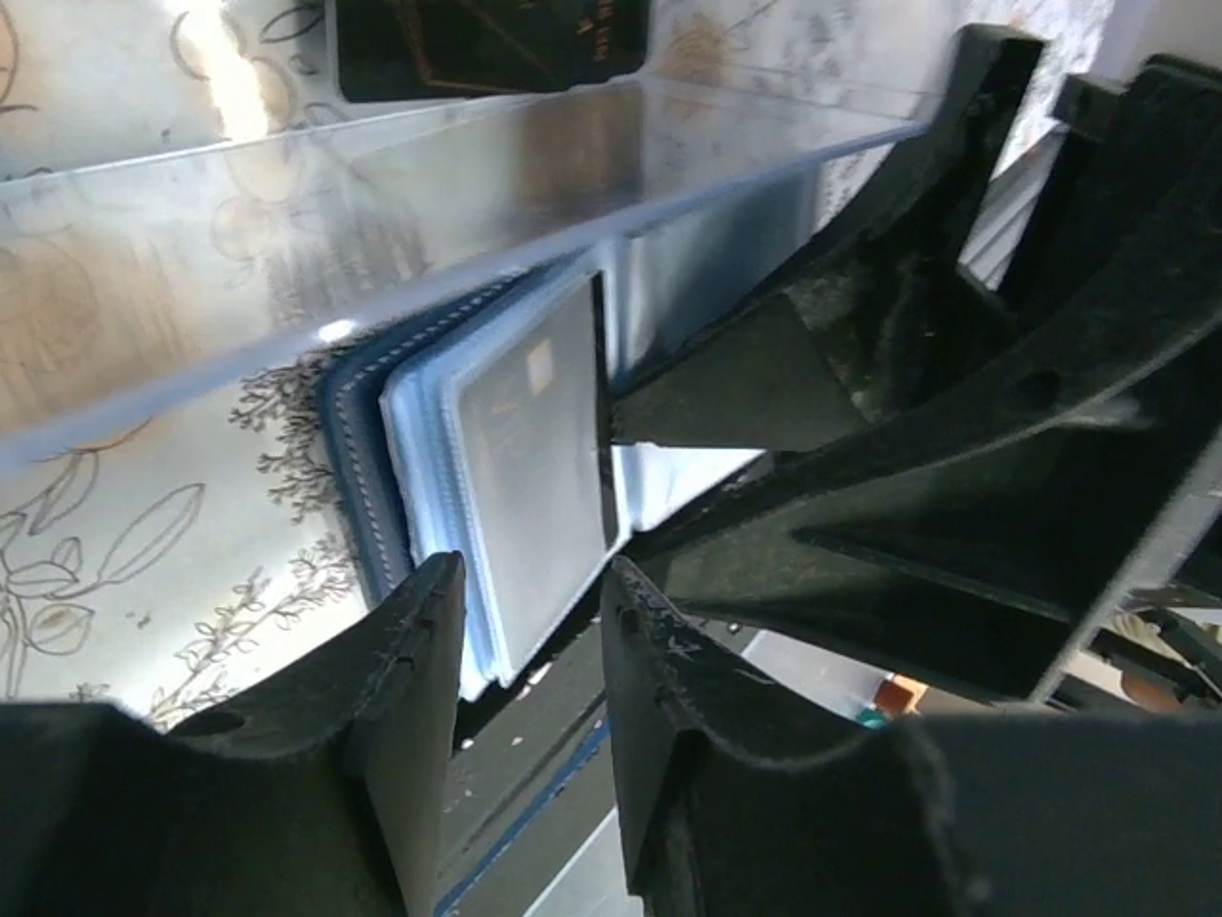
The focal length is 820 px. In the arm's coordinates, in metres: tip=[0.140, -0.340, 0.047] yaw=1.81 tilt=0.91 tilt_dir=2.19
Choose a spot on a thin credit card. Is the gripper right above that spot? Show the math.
Thin credit card: pixel (419, 48)
Going straight down, the gripper lands at: (432, 518)
Gap right in the picture ≈ 0.007 m
Gap up in the picture ≈ 0.083 m
Picture right, in the arm's axes = (cos(yaw), sin(yaw)) = (cos(1.81), sin(1.81)) = (-0.237, 0.972)
Picture up, in the arm's axes = (-sin(yaw), cos(yaw)) = (-0.972, -0.237)
Move = gap right * picture right + gap up * picture up = 0.007 * (-0.237, 0.972) + 0.083 * (-0.972, -0.237) = (-0.082, -0.013) m
New position = tip + move = (0.140, -0.340) + (-0.082, -0.013) = (0.058, -0.353) m
Distance to move = sqrt((-0.082)^2 + (-0.013)^2) = 0.083 m
Lined up (within 0.02 m)? 0.083 >= 0.02, so no
